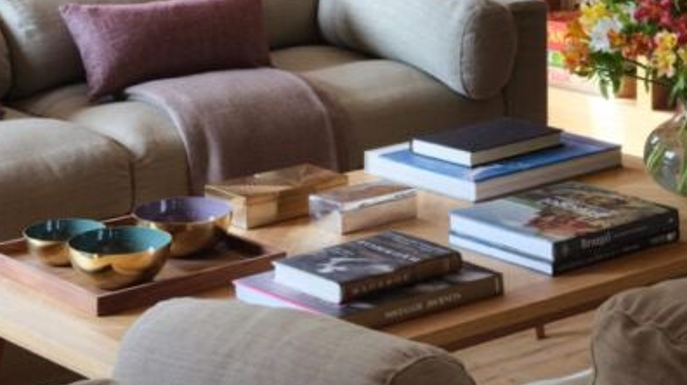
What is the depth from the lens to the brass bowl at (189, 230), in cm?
357.2
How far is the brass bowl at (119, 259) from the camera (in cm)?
339.3
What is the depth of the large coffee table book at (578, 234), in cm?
357.0
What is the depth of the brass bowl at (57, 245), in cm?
349.0
